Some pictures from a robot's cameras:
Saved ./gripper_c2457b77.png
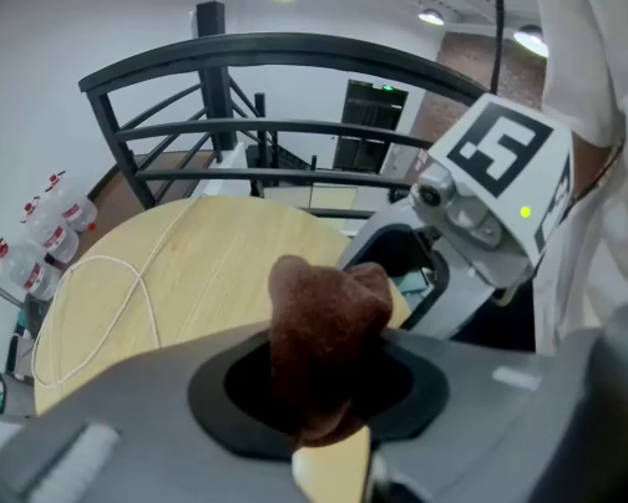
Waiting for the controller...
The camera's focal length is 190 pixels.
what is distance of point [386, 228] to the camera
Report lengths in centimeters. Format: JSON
{"estimate_cm": 15.0}
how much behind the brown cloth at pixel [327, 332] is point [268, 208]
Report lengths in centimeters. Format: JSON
{"estimate_cm": 22.0}
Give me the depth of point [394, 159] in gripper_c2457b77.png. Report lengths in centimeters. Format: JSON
{"estimate_cm": 381.6}
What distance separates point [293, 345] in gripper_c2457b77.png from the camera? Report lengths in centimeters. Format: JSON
{"estimate_cm": 7.8}
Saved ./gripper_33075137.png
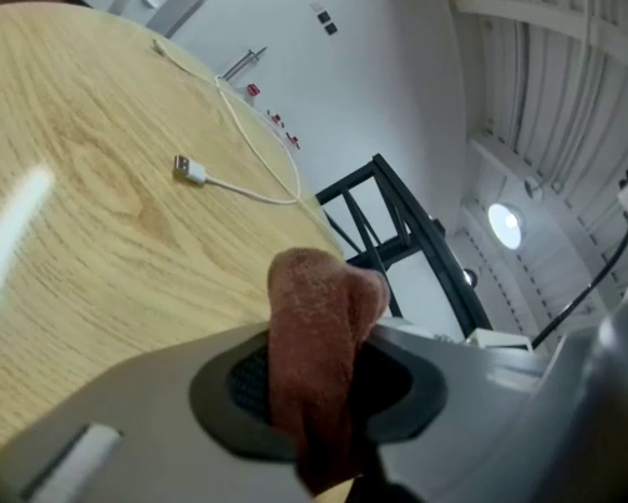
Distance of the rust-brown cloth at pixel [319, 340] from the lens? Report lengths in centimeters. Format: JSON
{"estimate_cm": 7.1}
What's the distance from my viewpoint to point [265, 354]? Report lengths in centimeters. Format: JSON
{"estimate_cm": 7.8}
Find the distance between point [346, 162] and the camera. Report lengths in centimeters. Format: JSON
{"estimate_cm": 180.3}
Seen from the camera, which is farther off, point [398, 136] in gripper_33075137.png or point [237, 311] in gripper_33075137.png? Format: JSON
{"estimate": "point [398, 136] in gripper_33075137.png"}
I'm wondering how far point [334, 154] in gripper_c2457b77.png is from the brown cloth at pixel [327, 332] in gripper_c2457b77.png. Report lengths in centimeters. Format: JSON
{"estimate_cm": 431.7}
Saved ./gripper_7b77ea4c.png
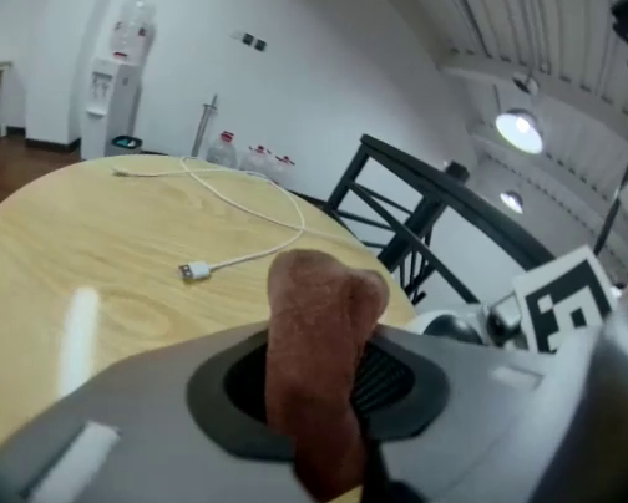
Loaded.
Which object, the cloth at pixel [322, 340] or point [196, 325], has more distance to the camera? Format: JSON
{"estimate": "point [196, 325]"}
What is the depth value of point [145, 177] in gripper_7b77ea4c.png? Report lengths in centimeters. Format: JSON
{"estimate_cm": 19.6}
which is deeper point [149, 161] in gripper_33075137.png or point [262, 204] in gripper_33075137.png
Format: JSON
{"estimate": "point [262, 204] in gripper_33075137.png"}
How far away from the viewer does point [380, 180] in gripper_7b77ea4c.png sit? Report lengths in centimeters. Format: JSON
{"estimate_cm": 216.7}
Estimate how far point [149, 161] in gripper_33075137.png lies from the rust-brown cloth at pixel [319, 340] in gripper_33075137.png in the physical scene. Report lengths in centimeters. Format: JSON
{"estimate_cm": 14.5}
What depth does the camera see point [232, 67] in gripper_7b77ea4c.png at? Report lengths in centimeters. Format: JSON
{"estimate_cm": 91.1}
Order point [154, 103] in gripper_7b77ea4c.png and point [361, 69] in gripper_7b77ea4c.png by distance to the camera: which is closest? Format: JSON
{"estimate": "point [154, 103] in gripper_7b77ea4c.png"}
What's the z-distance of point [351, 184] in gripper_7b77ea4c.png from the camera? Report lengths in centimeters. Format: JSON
{"estimate_cm": 78.1}
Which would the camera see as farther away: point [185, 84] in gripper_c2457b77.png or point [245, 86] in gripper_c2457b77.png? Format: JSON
{"estimate": "point [245, 86] in gripper_c2457b77.png"}
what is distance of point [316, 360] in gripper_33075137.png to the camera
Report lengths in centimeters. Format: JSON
{"estimate_cm": 7.0}
